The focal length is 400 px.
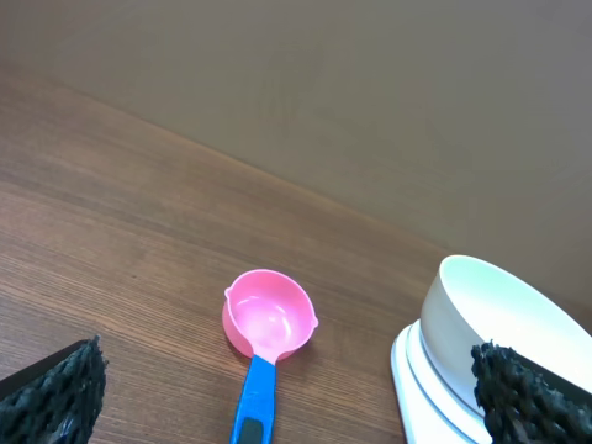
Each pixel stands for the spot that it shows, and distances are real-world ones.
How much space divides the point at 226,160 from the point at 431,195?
323 mm

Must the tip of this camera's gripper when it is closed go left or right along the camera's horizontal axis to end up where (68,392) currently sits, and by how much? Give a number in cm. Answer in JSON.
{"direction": "left", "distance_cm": 4.7}

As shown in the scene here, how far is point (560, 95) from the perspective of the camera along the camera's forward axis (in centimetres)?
53.7

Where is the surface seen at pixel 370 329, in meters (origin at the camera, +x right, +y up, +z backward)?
(0.076, -0.110, -0.405)

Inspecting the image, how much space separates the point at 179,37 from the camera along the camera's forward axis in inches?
21.59

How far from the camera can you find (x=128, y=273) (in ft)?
1.10

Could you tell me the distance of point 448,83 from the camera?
0.55 meters

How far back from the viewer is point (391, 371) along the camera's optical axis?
0.37m

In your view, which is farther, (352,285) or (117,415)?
(352,285)

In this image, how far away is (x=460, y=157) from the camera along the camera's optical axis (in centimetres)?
59.6

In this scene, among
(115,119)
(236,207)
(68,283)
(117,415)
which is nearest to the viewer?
(117,415)

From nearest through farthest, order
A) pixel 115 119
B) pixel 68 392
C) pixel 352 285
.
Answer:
1. pixel 68 392
2. pixel 352 285
3. pixel 115 119

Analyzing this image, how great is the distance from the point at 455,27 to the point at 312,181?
288 millimetres

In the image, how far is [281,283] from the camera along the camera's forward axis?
0.34m

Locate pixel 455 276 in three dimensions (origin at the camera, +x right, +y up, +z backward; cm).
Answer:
(15.1, -5.2, -37.7)

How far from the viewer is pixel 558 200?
615 mm

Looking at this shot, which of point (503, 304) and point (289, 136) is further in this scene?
point (289, 136)

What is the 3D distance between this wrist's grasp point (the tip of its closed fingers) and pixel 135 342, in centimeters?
22.7

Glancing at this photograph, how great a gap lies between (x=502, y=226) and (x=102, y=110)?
2.092 ft

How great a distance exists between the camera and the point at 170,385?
10.57 inches

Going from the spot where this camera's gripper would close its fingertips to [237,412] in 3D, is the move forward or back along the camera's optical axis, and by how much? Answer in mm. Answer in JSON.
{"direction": "forward", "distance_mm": 159}

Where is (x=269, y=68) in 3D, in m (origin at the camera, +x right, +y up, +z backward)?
(-0.037, 0.214, -0.559)

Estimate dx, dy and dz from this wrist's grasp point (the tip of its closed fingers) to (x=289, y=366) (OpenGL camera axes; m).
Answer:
(-0.005, -0.083, -0.228)

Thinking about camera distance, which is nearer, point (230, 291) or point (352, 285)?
point (230, 291)

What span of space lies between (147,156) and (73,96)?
0.16 metres

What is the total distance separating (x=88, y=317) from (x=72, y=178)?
0.613 ft

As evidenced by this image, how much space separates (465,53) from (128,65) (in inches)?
18.31
